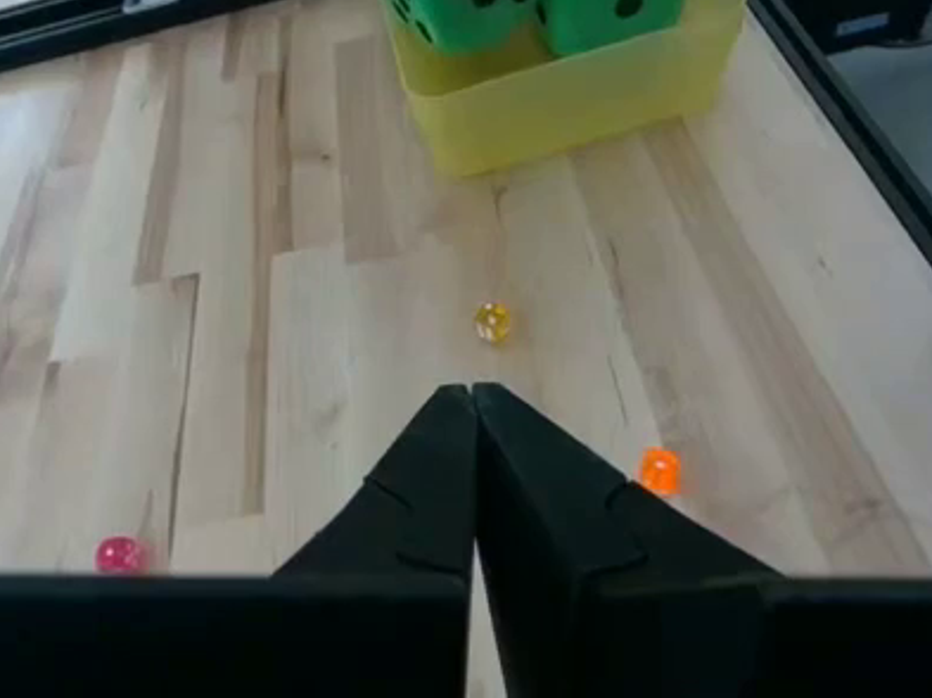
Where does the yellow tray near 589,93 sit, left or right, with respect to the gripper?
right
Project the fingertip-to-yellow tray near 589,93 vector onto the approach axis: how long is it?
32.6 cm
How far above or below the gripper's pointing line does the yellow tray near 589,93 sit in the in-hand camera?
up: 0.7 cm
